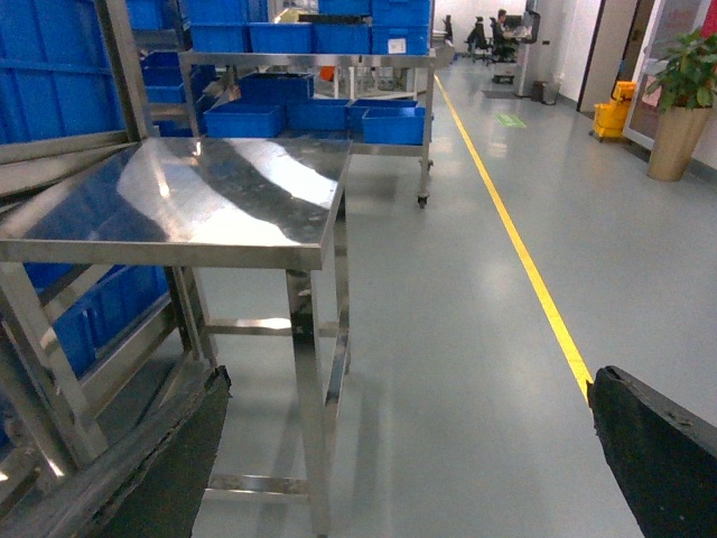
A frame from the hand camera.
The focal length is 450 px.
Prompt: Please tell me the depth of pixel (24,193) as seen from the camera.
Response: 32.0 in

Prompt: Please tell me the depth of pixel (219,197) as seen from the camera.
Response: 31.8 in

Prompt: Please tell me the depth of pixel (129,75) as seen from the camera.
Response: 43.0 in

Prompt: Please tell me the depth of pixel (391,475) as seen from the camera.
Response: 47.5 in

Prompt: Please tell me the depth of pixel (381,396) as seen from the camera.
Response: 57.5 in

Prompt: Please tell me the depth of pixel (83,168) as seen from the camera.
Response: 37.7 in

